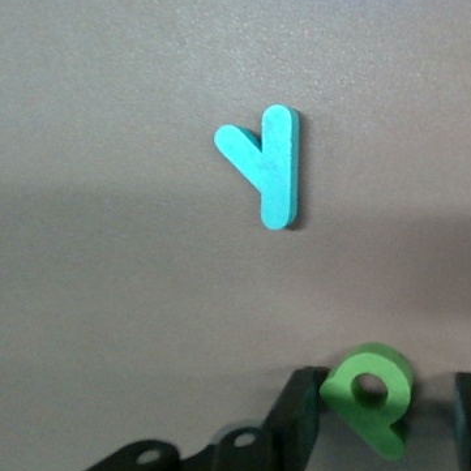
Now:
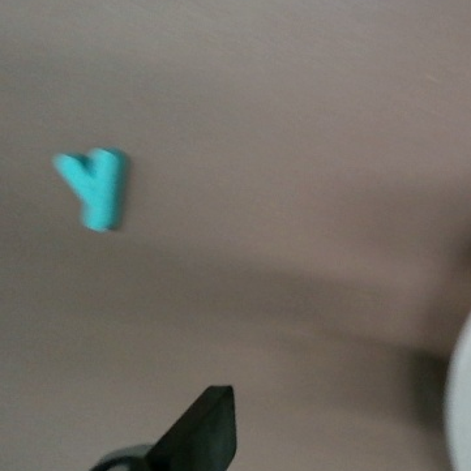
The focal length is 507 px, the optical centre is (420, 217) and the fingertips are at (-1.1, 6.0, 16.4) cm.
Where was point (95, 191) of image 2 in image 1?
[271, 172]
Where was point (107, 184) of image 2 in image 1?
[284, 158]
